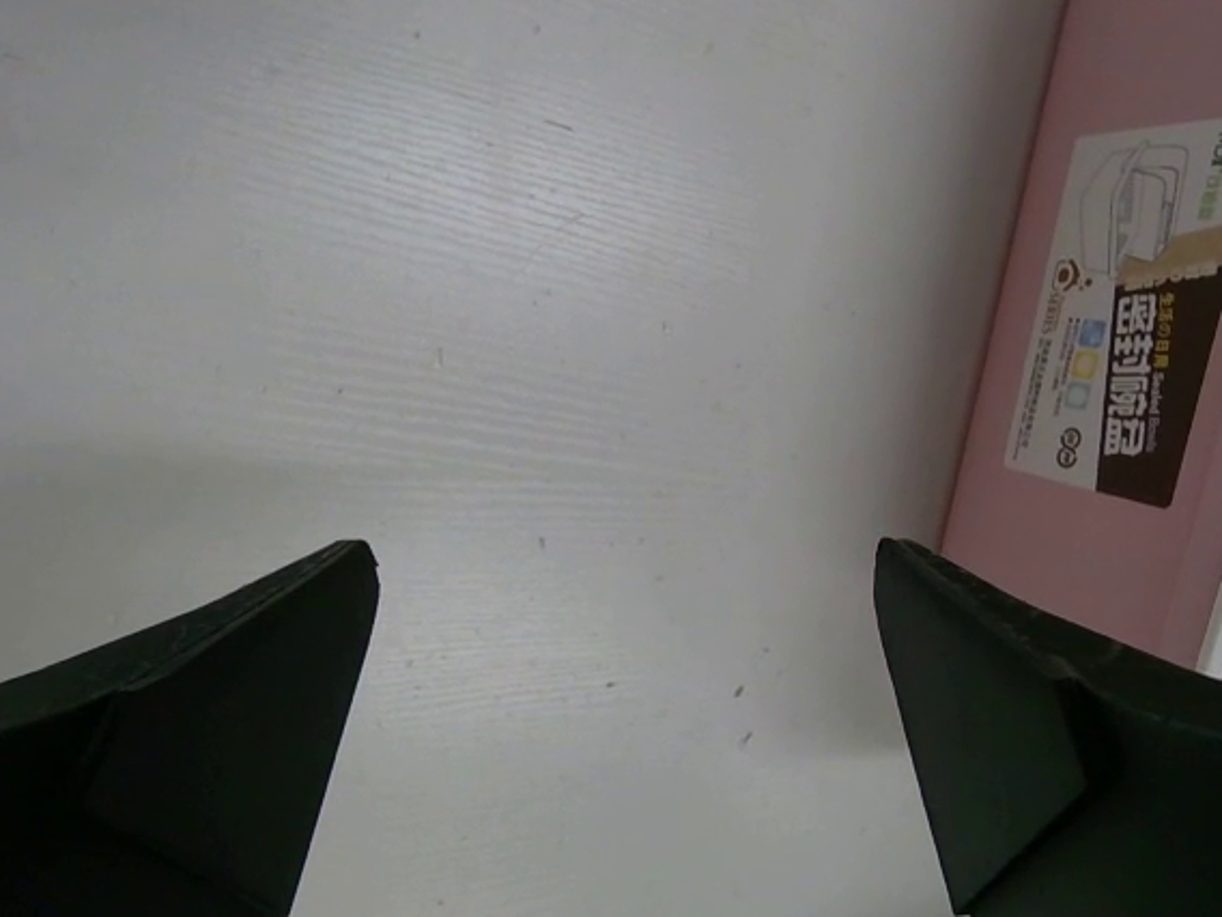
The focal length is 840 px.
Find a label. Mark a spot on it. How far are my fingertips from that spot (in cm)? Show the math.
Where the fingertips would meet: at (618, 558), depth ≈ 14.9 cm
Label: at (1154, 201), depth ≈ 33.6 cm
Ahead = object depth - fingertip depth = 33.6 - 14.9 = 18.7 cm
Right of the fingertips ≈ 20.8 cm
Down from the fingertips ≈ -12.3 cm
Straight-line distance = √(ahead² + right² + down²) = √(18.7² + 20.8² + (-12.3)²) = 30.6 cm
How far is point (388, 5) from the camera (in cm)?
24.6
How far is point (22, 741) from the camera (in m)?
0.068
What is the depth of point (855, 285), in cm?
36.0
